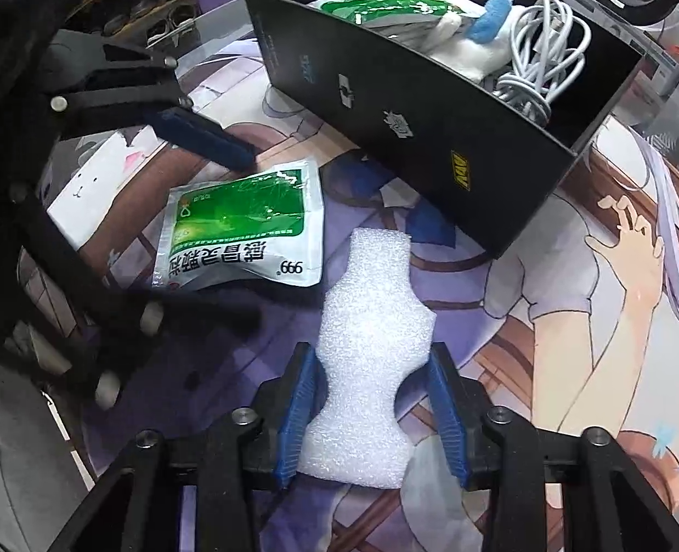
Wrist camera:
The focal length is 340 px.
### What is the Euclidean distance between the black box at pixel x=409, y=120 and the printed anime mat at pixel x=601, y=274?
11.1 centimetres

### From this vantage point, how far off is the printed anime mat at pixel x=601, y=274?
12.1 centimetres

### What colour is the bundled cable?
White or light grey

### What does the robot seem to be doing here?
Grasping an object, perhaps to pack it away

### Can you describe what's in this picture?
A gripper with blue pads is closed around a piece of white foam above a surface printed with anime-style artwork. A green and white packet with Chinese writing lies nearby, next to an open black box holding a bundled cable and other items. Part of another dark mechanical arm or gripper shows on the left.

